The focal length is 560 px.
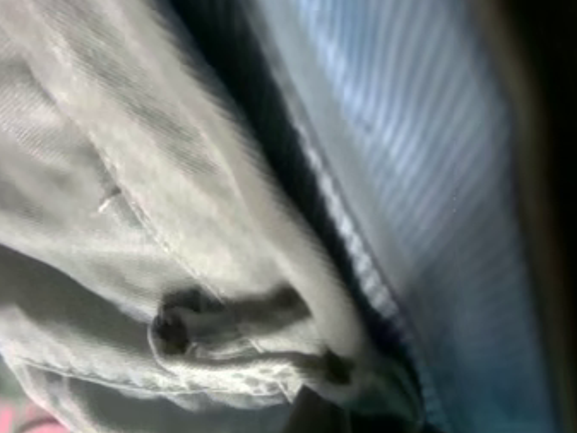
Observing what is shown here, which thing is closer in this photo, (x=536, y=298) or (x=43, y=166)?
(x=536, y=298)

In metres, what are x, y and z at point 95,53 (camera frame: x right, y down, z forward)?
(-0.030, -0.026, 0.090)

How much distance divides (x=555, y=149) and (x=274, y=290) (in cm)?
5.2

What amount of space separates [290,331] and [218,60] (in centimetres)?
4.6

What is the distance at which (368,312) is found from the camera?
8.4 centimetres

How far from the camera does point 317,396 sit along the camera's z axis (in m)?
0.080

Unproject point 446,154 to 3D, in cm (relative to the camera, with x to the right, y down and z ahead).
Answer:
(1.9, -0.8, 6.7)

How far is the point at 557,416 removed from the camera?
75 mm

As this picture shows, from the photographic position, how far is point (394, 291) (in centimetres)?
8.0

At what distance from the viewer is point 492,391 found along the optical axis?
77mm

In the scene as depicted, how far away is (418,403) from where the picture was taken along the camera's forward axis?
8.7cm

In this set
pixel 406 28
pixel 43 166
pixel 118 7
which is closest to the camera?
pixel 406 28

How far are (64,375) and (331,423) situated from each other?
0.092m

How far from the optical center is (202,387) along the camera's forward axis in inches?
4.53

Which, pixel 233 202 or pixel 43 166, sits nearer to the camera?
pixel 233 202

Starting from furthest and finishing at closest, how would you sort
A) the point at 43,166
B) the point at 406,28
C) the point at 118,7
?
the point at 43,166 → the point at 118,7 → the point at 406,28

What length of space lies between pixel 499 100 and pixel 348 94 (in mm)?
19

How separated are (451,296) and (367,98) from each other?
29 mm

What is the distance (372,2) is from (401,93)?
0.011 metres

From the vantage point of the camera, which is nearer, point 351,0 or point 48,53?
point 351,0

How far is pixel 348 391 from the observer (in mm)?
81

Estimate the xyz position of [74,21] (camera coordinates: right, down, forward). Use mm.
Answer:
(-33, -30, 89)

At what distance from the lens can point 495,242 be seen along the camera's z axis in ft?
0.224
